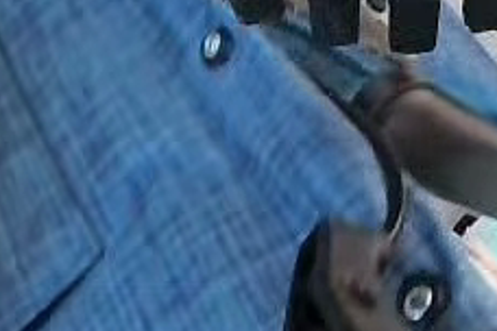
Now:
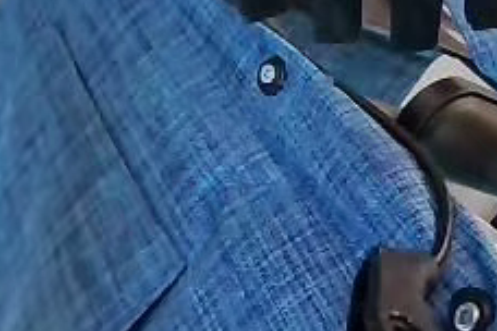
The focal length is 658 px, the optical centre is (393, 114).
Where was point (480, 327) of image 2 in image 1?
[432, 314]
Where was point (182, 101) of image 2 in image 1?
[113, 72]
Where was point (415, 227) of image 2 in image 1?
[365, 207]
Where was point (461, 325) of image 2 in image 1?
[411, 311]
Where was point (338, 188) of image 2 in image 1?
[283, 165]
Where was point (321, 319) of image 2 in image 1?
[255, 306]
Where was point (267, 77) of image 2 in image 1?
[211, 48]
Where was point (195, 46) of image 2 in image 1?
[132, 15]
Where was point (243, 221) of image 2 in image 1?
[172, 201]
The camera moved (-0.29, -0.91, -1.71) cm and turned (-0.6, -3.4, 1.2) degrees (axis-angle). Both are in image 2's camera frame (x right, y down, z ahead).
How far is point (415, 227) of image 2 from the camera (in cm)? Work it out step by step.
Match in image 1: (365, 207)
Lens distortion: small
Without the rotation = (365, 207) rotated by (0.6, 3.4, -1.2) degrees = (406, 200)
Shift in y = 200 - 227 = -27 px
Pixels from centre = 200 - 114 = 86 px
Depth = (focal length * move down - pixels from centre * move ahead) / shift = (658 * (-0.91) - 86 * (-1.71)) / (-27) = (-598.78 - (-147.06)) / (-27) = -451.72 / (-27) = 16.7 cm
